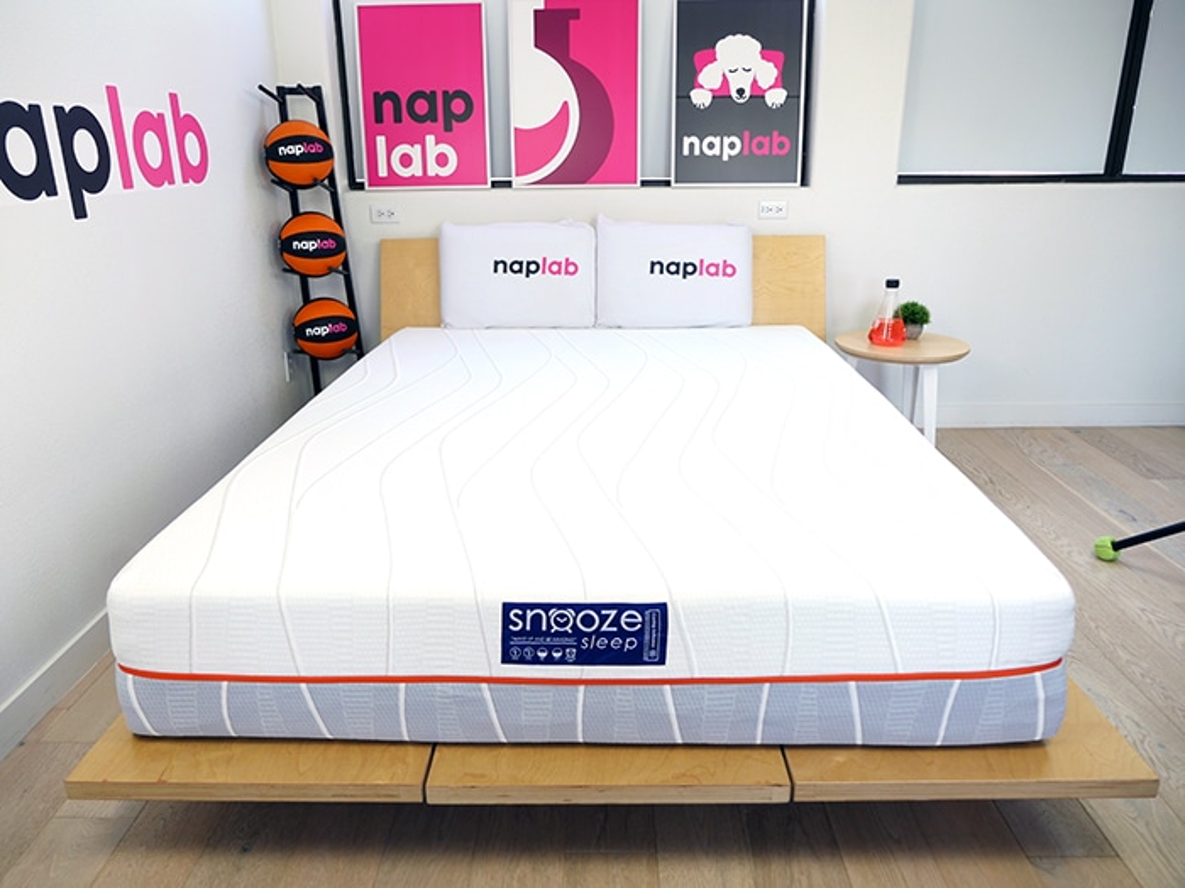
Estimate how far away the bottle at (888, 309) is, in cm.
309.9
